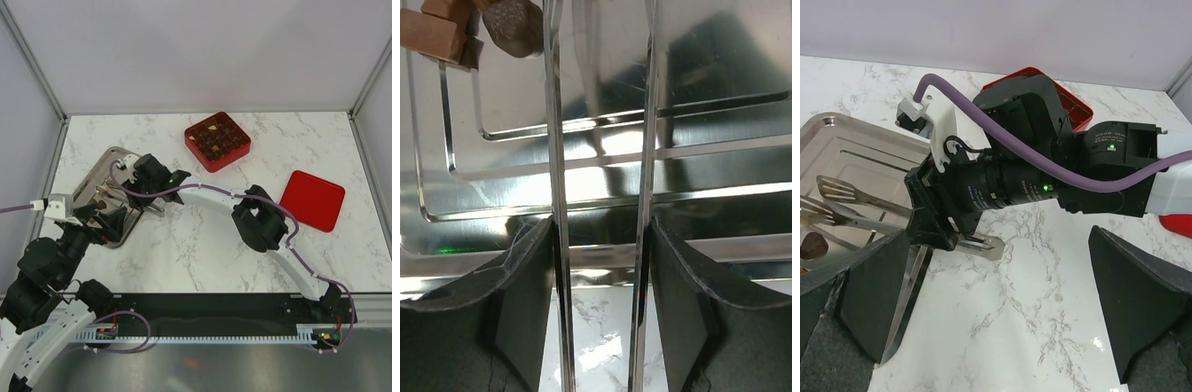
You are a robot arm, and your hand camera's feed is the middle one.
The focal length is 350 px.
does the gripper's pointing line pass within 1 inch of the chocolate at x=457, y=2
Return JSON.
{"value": false}
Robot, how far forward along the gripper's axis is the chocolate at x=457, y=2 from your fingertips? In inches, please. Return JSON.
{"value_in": 5}
